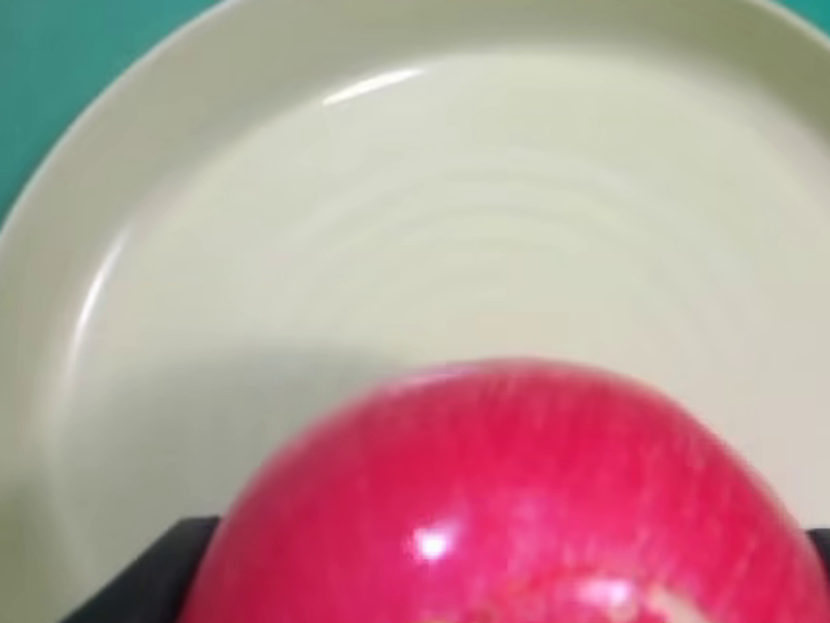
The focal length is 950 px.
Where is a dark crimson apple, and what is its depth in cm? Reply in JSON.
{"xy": [504, 585], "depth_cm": 7.6}
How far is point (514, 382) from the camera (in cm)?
8.9
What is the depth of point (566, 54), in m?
0.181
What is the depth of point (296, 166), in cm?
17.8
